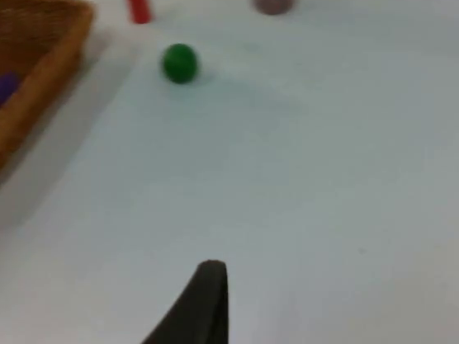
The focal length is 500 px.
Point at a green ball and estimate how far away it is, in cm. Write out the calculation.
Pixel: (180, 58)
Edge pixels: (180, 44), (180, 83)
Size in the image = 83 - 44 = 39 px
Actual size ~ 4.5 cm
Depth = focal length * actual size / size in the image = 500 * 4.5 / 39 = 57.7 cm
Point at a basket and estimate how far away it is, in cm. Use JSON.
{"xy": [37, 32], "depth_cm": 64.1}
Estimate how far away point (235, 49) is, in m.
0.641
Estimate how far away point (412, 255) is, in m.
0.437
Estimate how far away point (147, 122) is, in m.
0.557
